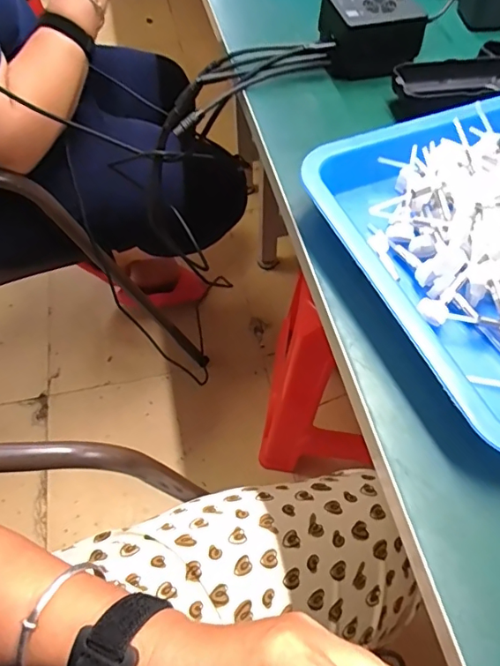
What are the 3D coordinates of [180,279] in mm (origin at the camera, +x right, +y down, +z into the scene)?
(-172, -131, 1222)

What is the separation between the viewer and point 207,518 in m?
0.470

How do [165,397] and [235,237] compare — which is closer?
[165,397]

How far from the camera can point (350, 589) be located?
442mm

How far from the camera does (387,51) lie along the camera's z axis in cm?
46.5

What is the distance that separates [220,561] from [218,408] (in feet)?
2.326

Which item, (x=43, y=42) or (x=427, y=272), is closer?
(x=427, y=272)

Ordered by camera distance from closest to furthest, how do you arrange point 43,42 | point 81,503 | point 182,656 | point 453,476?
point 182,656 < point 453,476 < point 43,42 < point 81,503

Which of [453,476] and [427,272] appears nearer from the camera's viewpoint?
[453,476]

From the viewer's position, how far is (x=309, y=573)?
0.436 metres

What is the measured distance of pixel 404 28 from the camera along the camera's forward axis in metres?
0.451

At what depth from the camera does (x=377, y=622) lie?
451 millimetres

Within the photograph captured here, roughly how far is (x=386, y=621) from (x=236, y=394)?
2.329ft

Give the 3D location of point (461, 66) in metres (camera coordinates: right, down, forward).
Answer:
(0.189, -0.237, 0.452)

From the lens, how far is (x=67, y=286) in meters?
1.253

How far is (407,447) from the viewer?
26.5 centimetres

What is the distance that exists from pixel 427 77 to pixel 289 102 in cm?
12.2

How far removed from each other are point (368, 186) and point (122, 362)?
928 mm

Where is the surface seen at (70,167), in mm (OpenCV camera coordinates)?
(-277, -254, 771)

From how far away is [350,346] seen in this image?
0.305 meters

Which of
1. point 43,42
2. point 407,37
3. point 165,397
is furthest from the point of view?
point 165,397

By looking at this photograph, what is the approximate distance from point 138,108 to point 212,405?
0.660 m

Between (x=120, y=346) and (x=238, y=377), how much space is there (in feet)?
1.000
